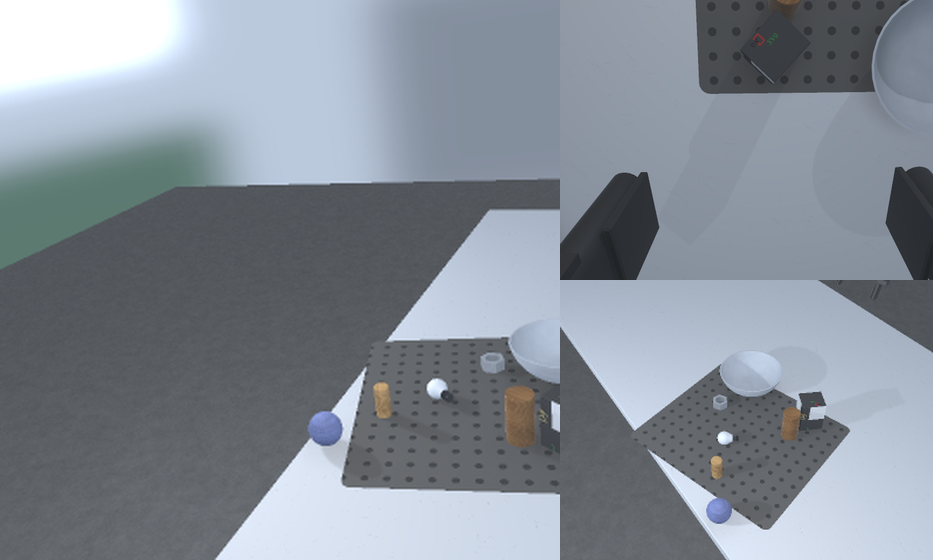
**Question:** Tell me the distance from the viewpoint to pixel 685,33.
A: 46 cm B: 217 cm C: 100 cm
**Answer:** A

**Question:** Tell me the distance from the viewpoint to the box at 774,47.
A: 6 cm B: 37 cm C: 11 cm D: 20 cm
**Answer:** B

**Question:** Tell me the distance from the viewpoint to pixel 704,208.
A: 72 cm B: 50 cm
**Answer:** B

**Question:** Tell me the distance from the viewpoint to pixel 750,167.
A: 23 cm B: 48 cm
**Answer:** B

